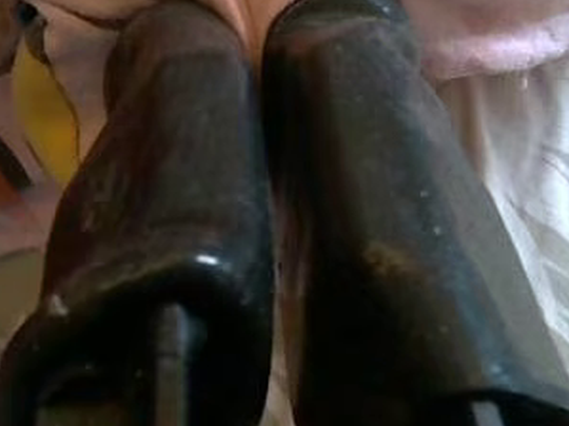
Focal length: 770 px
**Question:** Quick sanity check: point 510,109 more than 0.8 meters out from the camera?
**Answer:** No.

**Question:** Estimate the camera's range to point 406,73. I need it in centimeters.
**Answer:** 6.6 centimeters.

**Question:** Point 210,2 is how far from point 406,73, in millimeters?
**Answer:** 26 millimeters.

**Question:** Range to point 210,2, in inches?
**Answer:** 3.2 inches.

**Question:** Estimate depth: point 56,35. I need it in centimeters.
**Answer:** 9.7 centimeters.

